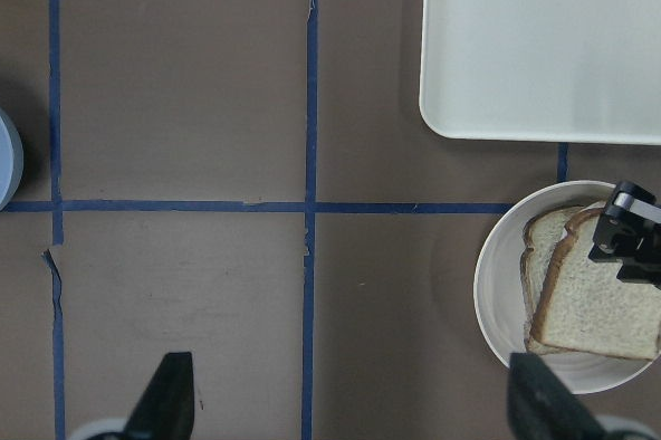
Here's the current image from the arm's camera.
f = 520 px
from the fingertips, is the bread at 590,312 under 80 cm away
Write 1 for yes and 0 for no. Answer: 1
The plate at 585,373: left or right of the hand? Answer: Right for the plate at 585,373.
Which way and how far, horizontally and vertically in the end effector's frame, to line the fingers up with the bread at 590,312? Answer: Go 24.1 cm right and 9.7 cm down.
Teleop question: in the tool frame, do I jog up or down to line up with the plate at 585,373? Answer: Shift down.
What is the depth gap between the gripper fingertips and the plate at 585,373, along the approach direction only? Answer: 31.8 cm from the fingertips.
